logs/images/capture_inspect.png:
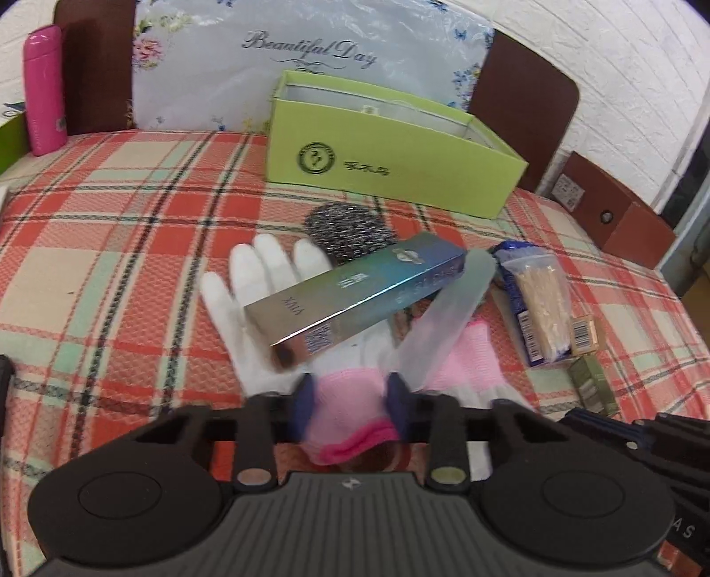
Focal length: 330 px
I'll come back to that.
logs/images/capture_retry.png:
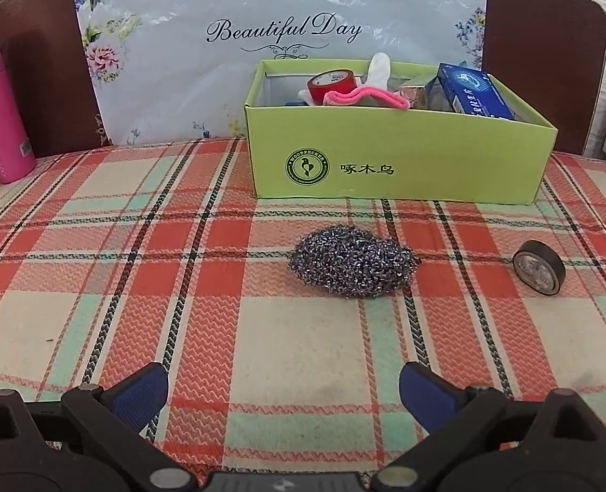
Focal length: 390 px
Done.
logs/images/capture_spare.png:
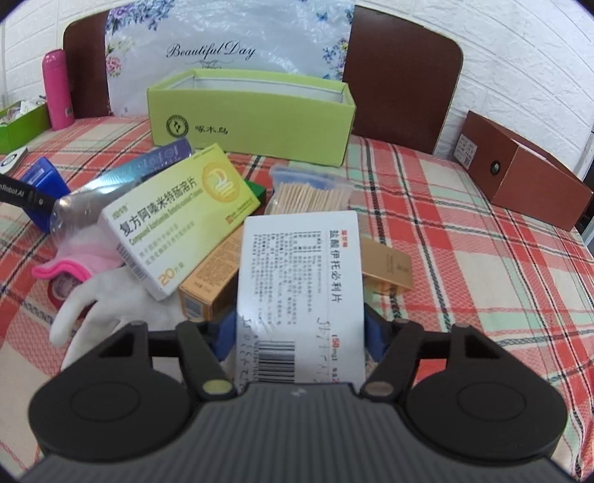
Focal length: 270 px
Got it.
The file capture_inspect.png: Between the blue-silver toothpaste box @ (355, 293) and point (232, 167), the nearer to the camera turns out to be the blue-silver toothpaste box @ (355, 293).
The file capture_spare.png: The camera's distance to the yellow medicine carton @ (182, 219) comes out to 6.8 inches.
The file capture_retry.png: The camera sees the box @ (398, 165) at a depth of 12.6 inches.
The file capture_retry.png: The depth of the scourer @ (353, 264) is 9.2 inches.
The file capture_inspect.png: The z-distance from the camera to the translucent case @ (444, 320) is 8.5 inches.
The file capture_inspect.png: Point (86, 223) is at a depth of 8.4 inches.
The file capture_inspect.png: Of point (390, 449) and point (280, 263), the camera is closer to point (390, 449).
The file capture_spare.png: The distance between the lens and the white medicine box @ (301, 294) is 5.1 inches.
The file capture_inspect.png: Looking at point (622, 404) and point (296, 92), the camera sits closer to point (622, 404).
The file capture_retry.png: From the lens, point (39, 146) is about 18.2 inches away.
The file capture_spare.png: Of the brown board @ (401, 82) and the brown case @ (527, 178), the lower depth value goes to the brown case.
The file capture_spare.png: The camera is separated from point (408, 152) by 17.5 inches.
